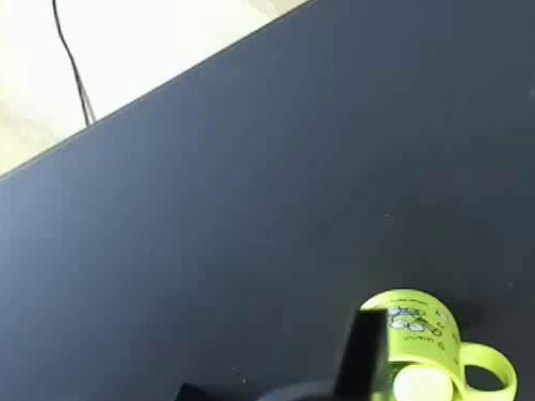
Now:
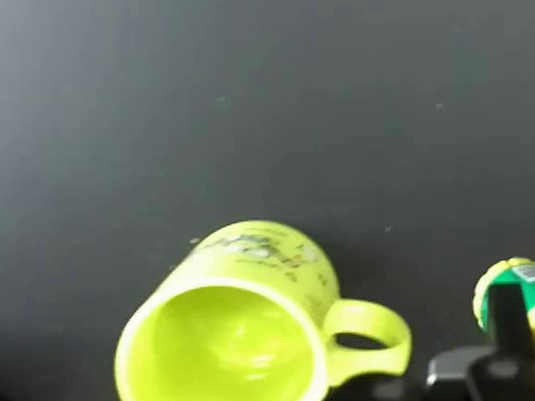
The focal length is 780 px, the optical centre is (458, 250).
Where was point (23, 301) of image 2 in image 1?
[269, 362]
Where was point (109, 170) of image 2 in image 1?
[316, 271]
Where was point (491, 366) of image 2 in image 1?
on the gripper
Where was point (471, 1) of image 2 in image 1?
out of view
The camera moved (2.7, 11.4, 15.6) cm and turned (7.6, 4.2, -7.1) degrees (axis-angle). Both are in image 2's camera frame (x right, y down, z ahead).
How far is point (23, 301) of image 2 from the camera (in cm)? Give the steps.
Same point in image 1: (269, 362)
Lens distortion: small
With the camera's turn undone = (269, 362) rotated by (-7.6, -4.2, 7.1) degrees = (182, 444)
Shift in x = 182 − 23 = 159 px
Pixels from centre = 182 − 458 = -276 px
Depth = (focal length × move right − pixels from centre × move ahead) ÷ shift = (780 × 2.7 − (-276) × 15.6) ÷ 159 = (2106 − (-4305.6)) ÷ 159 = 6411.6 ÷ 159 = 40.3 cm
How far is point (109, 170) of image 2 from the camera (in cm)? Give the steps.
Same point in image 1: (316, 271)
Lens distortion: small
With the camera's turn undone = (316, 271) rotated by (-7.6, -4.2, 7.1) degrees = (246, 355)
Shift in y = 355 − 170 = 185 px
Pixels from centre = 355 − 250 = 105 px
Depth = (focal length × move down − pixels from centre × move ahead) ÷ shift = (780 × 11.4 − 105 × 15.6) ÷ 185 = (8892 − 1638) ÷ 185 = 7254 ÷ 185 = 39.2 cm
